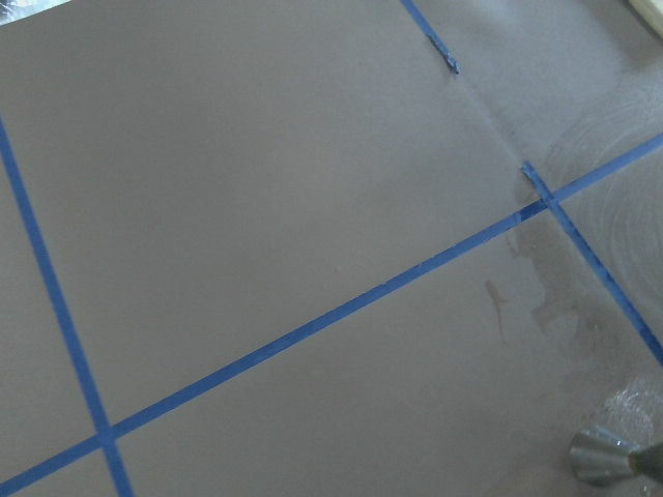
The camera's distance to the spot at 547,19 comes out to 19.3 in.
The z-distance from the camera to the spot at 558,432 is 14.3 in.
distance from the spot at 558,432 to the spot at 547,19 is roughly 15.7 in
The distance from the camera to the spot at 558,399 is 14.6 in.
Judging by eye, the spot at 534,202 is 16.7 in from the camera.
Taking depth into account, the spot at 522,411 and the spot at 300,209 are 9.4 in apart.
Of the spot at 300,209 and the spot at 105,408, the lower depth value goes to the spot at 105,408.
